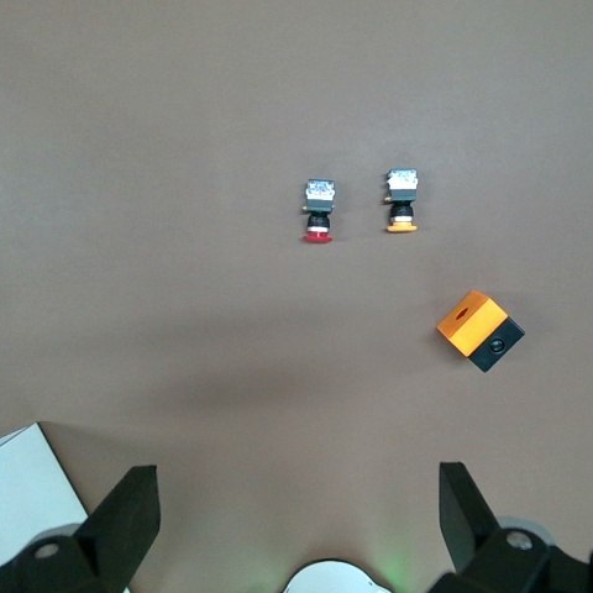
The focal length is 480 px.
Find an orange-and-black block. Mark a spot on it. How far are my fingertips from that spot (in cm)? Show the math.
Where the fingertips would meet: at (298, 472), depth ≈ 16.4 cm
Orange-and-black block: at (479, 328), depth ≈ 58.4 cm
Forward = object depth - fingertip depth = 58.4 - 16.4 = 42.0 cm
Right of the fingertips ≈ 19.4 cm
Down from the fingertips ≈ -2.4 cm
Total distance = sqrt(forward^2 + right^2 + down^2) = sqrt(42.0^2 + 19.4^2 + (-2.4)^2) = 46.3 cm
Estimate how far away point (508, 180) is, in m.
0.63
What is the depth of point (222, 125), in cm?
62.0
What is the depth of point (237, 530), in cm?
71.3
